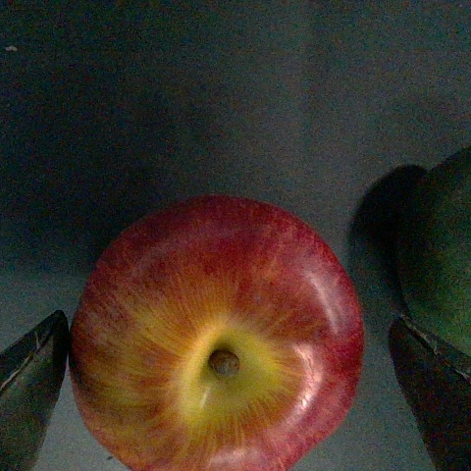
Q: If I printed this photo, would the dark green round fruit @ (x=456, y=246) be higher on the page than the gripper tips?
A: Yes.
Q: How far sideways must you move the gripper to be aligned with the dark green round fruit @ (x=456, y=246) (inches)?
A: Estimate: 2.9 inches right.
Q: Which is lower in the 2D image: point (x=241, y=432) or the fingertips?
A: In the 2D image, point (x=241, y=432) appears lower than the fingertips.
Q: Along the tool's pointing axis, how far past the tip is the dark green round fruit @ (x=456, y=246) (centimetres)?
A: Something like 2.9 centimetres.
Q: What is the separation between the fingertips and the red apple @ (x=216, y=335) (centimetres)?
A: Looks like 1.3 centimetres.
